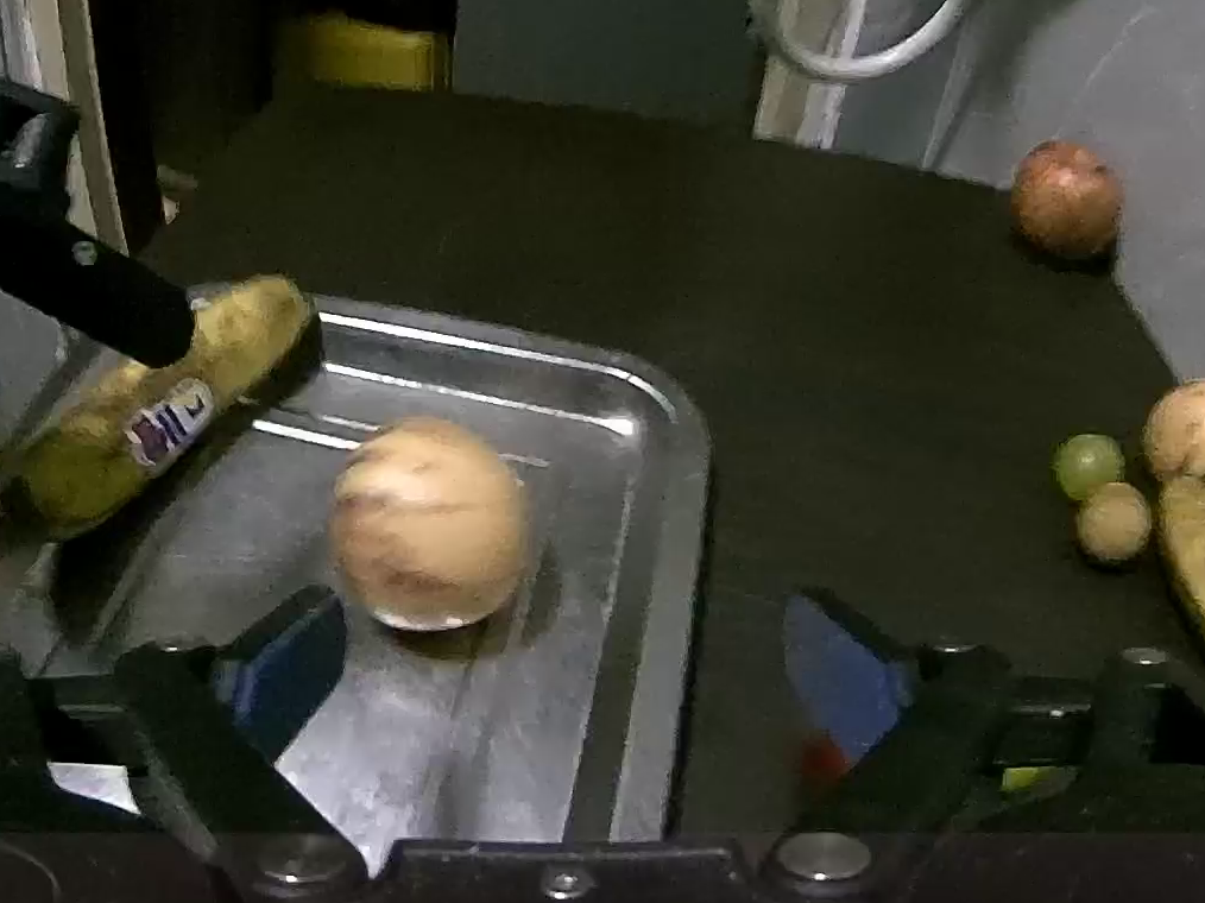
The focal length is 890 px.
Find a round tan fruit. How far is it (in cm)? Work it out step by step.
Location: (430, 519)
Opposite edges: (430, 418), (430, 631)
Size in the image = 631 − 418 = 213 px
Actual size ≈ 5.2 cm
Distance from the camera = focal length × actual size ÷ size in the image = 890 × 5.2 ÷ 213 = 21.7 cm
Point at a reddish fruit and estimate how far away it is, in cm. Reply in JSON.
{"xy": [1065, 197], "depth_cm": 39.5}
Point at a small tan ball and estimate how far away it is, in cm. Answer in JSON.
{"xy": [1115, 523], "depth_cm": 25.4}
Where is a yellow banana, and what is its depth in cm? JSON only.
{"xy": [164, 401], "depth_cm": 24.6}
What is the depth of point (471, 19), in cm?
107.8
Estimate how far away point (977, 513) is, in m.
0.28
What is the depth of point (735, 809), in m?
0.20
